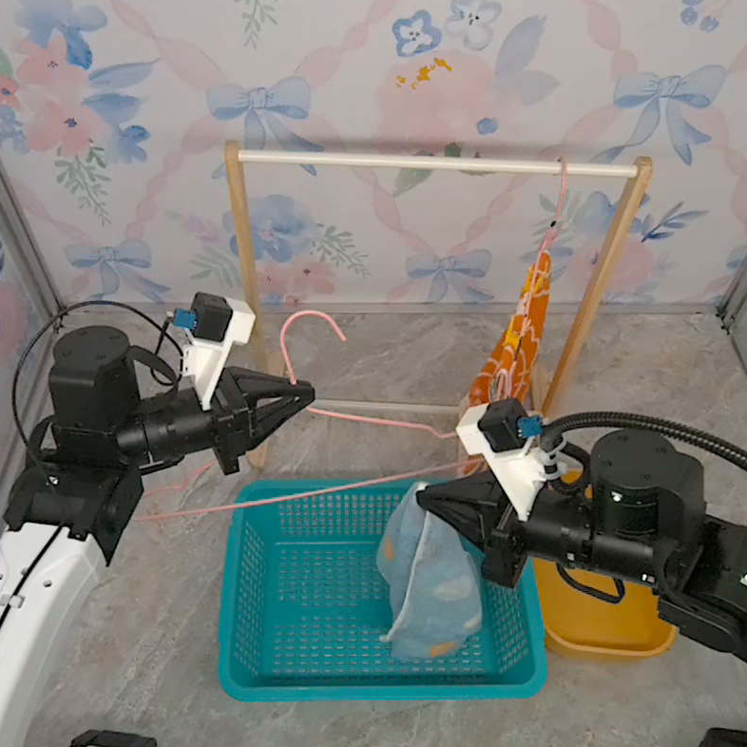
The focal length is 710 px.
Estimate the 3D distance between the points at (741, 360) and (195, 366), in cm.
102.0
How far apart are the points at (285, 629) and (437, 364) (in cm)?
49.1
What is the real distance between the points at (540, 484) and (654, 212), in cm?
71.5
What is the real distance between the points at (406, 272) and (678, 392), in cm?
48.0
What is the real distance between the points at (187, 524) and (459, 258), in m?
0.616
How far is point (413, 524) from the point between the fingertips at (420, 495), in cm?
3.8
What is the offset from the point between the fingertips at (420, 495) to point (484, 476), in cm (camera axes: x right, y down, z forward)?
5.0, -2.2, -3.8
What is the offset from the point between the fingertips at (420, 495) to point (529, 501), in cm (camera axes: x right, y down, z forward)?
8.0, -0.7, -6.9
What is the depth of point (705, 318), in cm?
122.6
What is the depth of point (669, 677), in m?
0.854
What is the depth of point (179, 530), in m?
0.970
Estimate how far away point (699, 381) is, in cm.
114.6
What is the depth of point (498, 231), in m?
1.144
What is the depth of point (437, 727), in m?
0.816
